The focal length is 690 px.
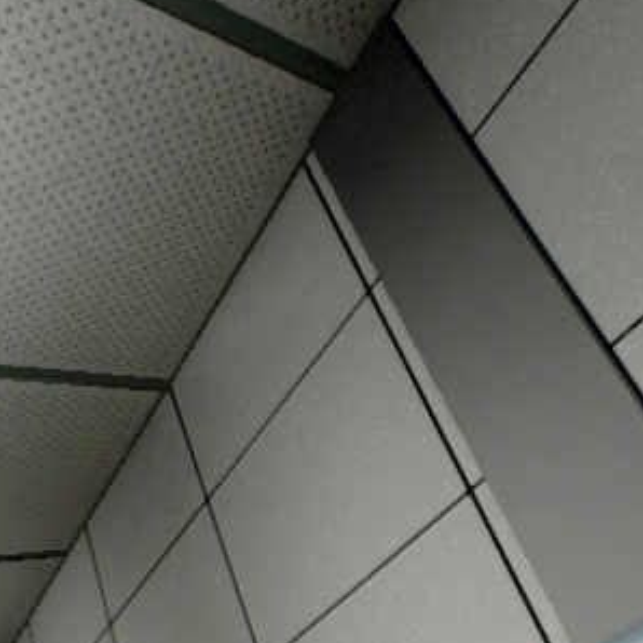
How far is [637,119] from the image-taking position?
40.9 inches

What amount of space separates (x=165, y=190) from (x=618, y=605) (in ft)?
4.09

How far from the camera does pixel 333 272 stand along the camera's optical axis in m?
1.58

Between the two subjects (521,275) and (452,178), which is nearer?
(521,275)

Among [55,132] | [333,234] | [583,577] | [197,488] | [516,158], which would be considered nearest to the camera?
[583,577]

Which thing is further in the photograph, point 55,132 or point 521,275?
point 55,132

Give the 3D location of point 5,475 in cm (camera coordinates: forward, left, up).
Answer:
(218, 93, -48)

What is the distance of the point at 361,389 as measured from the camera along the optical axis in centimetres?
145

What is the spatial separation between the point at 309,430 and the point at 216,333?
50 centimetres

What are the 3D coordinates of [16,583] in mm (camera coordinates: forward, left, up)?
(2691, 1157, -1018)

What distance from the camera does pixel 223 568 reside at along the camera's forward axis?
1806 millimetres

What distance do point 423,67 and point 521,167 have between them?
0.34 meters

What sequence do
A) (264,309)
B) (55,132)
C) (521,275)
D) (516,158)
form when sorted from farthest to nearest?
1. (264,309)
2. (55,132)
3. (516,158)
4. (521,275)

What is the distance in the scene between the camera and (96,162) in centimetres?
154

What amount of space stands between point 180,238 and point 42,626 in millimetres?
2031

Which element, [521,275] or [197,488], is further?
[197,488]

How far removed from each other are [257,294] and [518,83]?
83 cm

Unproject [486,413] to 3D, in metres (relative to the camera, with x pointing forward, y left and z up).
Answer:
(1.14, -0.28, -0.16)

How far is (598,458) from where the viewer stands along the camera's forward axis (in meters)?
0.96

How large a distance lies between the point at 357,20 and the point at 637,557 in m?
1.14

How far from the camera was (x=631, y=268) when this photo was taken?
1.00 m

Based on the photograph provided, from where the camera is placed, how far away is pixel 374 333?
1.44 metres

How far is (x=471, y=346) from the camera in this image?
1.19 metres
